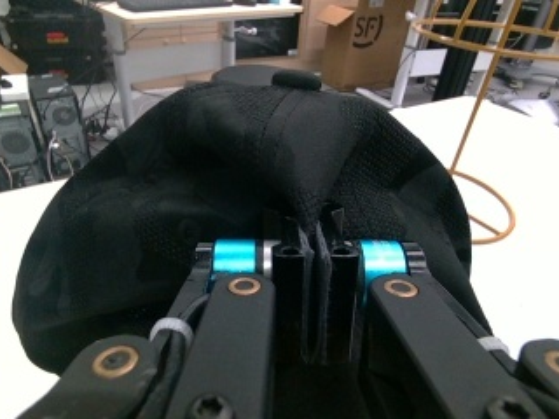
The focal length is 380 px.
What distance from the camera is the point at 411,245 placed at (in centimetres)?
9.1

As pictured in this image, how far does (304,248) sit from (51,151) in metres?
1.515

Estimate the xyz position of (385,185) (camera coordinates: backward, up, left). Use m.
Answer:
(-0.105, 0.006, -0.029)

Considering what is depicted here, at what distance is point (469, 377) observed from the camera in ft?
0.174

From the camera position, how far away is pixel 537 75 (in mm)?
3200

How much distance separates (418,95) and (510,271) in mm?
2613

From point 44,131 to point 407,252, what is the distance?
1599 millimetres

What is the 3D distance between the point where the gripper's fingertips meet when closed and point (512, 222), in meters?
0.394

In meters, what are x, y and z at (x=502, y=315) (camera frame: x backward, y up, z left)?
(-0.313, -0.086, -0.180)

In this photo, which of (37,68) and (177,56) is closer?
(177,56)

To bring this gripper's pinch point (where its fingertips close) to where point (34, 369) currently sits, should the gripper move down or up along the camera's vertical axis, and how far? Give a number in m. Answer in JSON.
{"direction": "down", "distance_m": 0.099}

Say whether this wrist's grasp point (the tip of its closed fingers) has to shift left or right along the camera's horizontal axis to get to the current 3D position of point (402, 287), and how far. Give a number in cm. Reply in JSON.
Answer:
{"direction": "right", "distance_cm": 1.9}

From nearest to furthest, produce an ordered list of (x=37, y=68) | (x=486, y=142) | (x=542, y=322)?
(x=542, y=322) < (x=486, y=142) < (x=37, y=68)

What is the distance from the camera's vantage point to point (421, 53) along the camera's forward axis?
7.436 feet

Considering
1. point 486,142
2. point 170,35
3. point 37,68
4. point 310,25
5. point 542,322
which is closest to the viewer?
point 542,322

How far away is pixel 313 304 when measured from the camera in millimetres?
89

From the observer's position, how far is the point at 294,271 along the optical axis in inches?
3.29

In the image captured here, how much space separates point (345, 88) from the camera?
2.702 m

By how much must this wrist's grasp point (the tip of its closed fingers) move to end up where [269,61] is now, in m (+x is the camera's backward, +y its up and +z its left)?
(-2.643, 1.083, 0.078)

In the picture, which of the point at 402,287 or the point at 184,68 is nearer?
the point at 402,287

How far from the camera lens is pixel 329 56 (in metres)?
2.769

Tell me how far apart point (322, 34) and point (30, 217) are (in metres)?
2.825

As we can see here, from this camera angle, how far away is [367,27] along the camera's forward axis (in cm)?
248.4

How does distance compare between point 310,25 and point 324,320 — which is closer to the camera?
point 324,320

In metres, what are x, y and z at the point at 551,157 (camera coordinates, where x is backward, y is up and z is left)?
(-0.587, 0.078, -0.411)

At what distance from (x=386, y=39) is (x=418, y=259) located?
2.829 meters

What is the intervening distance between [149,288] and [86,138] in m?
1.620
